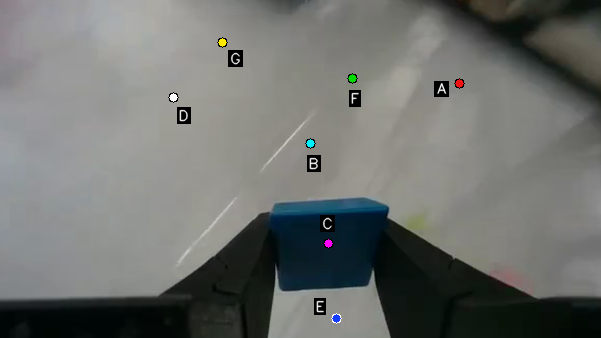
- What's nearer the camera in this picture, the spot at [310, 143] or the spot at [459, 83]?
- the spot at [310, 143]
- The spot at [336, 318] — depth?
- around 21.9 cm
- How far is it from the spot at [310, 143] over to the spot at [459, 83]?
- around 23.2 cm
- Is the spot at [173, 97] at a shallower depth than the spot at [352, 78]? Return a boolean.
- true
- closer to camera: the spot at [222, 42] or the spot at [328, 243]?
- the spot at [328, 243]
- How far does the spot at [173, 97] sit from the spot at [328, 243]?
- around 22.6 cm
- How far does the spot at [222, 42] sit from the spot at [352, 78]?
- around 13.6 cm
